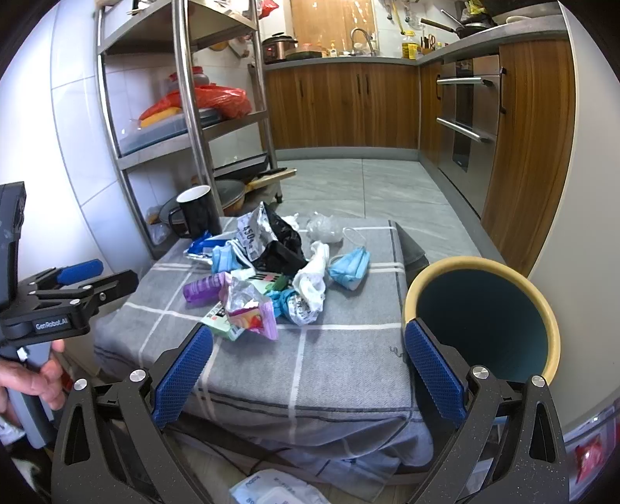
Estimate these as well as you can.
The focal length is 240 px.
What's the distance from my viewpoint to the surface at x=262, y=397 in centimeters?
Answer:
24
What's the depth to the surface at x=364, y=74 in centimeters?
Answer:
130
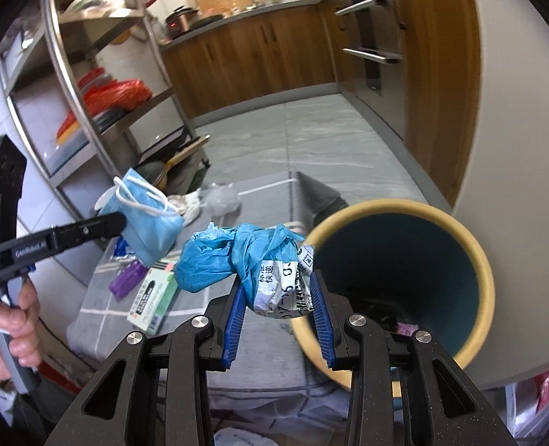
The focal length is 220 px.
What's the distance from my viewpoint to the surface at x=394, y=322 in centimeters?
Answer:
34
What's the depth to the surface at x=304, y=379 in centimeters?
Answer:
20
